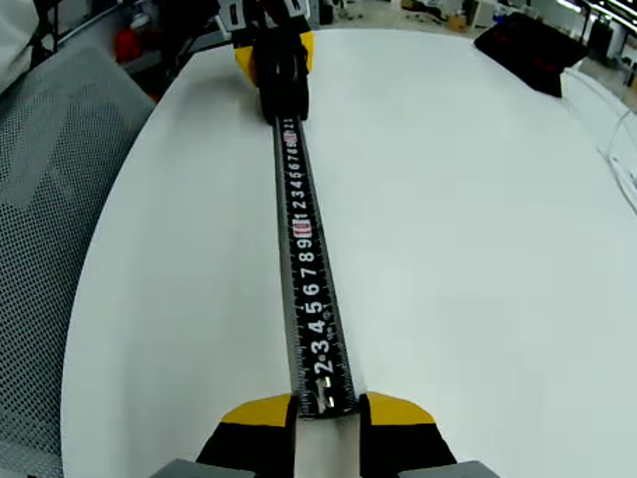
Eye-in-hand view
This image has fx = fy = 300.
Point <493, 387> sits 11.7 centimeters from the camera.
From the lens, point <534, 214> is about 18.4 centimeters away.
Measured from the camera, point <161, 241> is 18.1 centimeters away.
